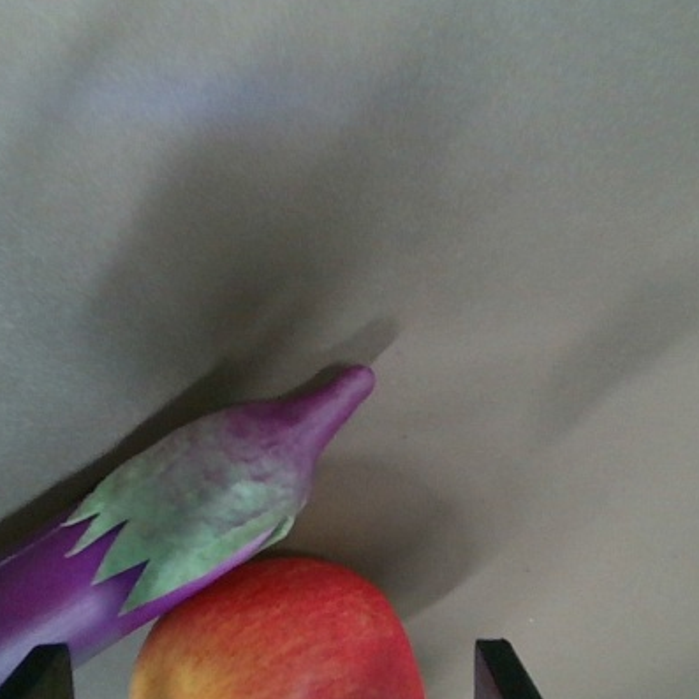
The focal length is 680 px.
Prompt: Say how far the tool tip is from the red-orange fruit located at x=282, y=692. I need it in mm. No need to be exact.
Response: It's 10 mm.

